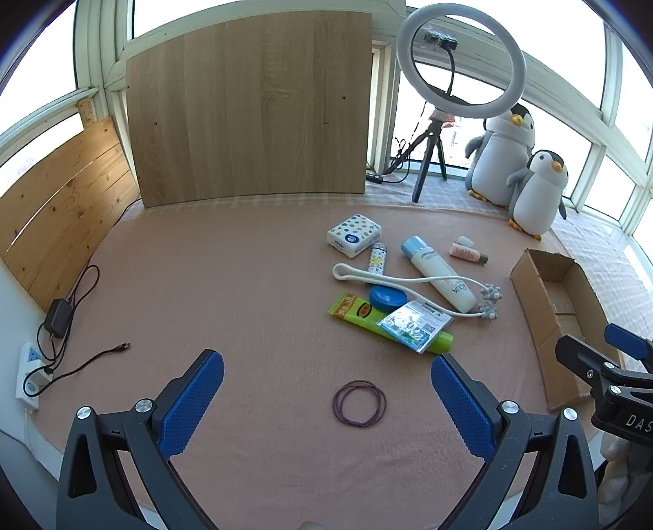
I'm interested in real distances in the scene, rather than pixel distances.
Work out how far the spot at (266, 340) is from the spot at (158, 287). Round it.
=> Around 0.22 metres, point to point.
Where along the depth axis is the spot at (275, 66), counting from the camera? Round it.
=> Roughly 0.35 metres from the viewpoint.
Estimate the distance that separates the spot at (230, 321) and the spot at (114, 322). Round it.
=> About 0.21 metres.
